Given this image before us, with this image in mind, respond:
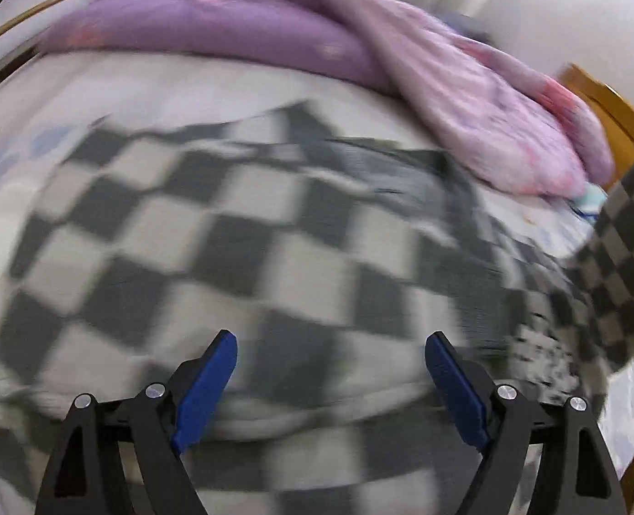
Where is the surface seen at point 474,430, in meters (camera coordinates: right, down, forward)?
(0.047, 0.052, 0.064)

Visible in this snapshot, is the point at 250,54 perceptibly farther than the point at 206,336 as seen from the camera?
Yes

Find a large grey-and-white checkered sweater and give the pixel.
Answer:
(249, 258)

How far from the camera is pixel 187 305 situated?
12.9 centimetres

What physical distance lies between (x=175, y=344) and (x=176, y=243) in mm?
55

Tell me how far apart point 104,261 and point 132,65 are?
15.78 inches

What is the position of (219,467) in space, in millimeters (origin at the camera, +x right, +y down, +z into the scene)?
(-50, 104, 107)

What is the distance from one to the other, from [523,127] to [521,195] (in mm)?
150

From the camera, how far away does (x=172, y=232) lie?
14.4 cm

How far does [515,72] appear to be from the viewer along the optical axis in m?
0.50

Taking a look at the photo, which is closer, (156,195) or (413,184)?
(156,195)

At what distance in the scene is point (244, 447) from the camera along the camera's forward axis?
0.12 metres

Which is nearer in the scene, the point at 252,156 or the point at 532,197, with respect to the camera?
the point at 252,156

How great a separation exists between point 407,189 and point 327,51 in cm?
33.3

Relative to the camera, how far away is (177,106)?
27.7cm

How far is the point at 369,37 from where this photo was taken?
15.26 inches

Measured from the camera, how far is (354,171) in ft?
0.75

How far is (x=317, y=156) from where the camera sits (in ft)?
0.73
